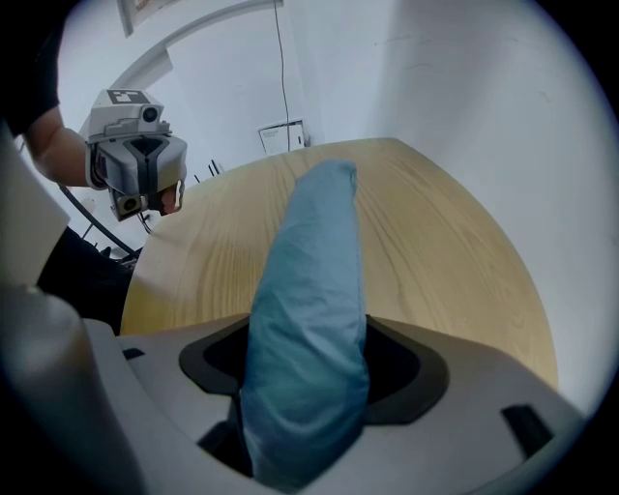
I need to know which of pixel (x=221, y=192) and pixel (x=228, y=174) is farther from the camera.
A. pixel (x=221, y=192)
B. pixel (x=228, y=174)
B.
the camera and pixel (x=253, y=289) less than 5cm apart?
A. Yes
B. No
B.
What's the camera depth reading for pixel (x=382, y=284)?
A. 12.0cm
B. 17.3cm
A.
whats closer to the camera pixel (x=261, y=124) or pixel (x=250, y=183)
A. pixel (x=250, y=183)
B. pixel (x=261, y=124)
A.
